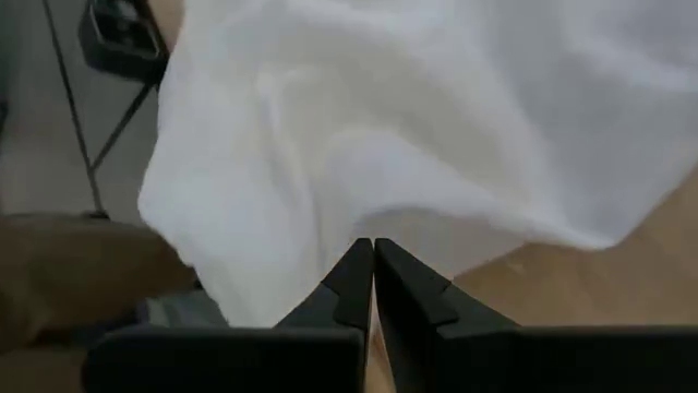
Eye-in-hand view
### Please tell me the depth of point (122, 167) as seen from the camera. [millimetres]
Around 2051 millimetres

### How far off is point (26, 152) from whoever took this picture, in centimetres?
Around 288.7 centimetres

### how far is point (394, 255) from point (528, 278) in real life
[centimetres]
Around 8.5 centimetres

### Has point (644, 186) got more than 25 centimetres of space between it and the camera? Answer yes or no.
No

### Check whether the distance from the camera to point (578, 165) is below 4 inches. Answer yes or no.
No

